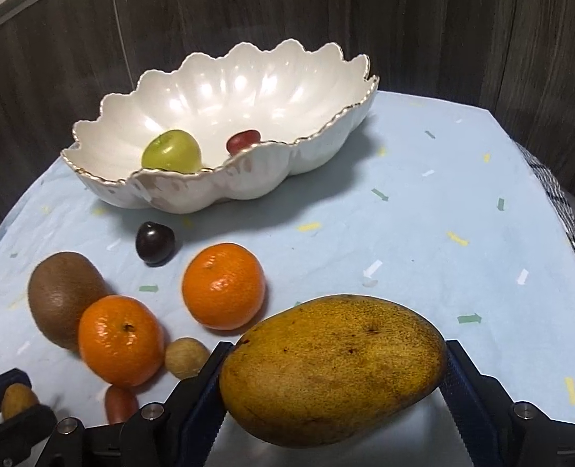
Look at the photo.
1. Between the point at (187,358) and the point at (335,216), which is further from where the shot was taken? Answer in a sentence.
The point at (335,216) is more distant.
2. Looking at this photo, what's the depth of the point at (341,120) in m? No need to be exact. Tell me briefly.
0.19 m.
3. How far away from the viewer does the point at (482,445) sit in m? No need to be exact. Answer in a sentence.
I'd say 0.06 m.
